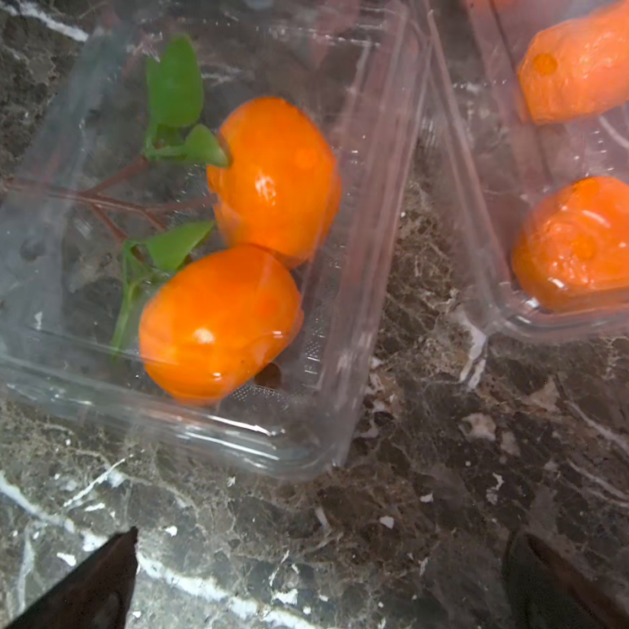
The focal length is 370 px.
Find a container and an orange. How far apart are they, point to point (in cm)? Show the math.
Container: at (330, 56), depth: about 22.9 cm
Orange: at (278, 187), depth: about 15.3 cm
Gap across the image: about 10.8 cm
Depth gap = 22.9 - 15.3 = 7.6 cm
Total distance = sqrt(gap across the image^2 + depth gap^2) = sqrt(10.8^2 + 7.6^2) = 13.2 cm
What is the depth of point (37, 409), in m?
0.174
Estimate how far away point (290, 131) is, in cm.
15.6
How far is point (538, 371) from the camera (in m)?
0.182
